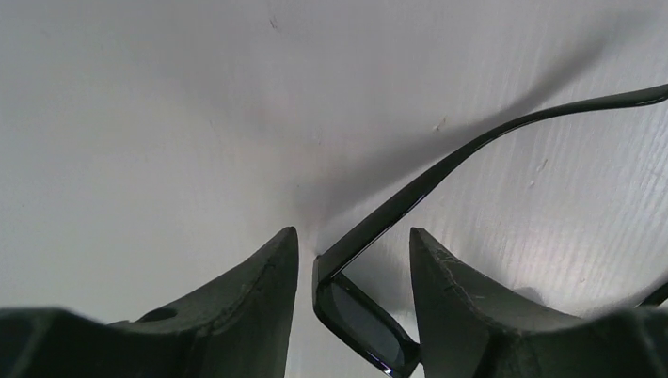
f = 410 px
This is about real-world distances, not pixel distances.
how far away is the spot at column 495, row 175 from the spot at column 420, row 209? The distance is about 3.5 centimeters.
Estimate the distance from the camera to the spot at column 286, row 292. That's 11.9 centimeters.
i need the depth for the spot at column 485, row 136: About 15.9 centimeters.
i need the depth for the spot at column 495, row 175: 16.8 centimeters from the camera.
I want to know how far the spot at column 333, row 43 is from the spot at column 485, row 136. About 6.9 centimeters apart.
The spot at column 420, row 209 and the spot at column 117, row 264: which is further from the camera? The spot at column 117, row 264 is further away.
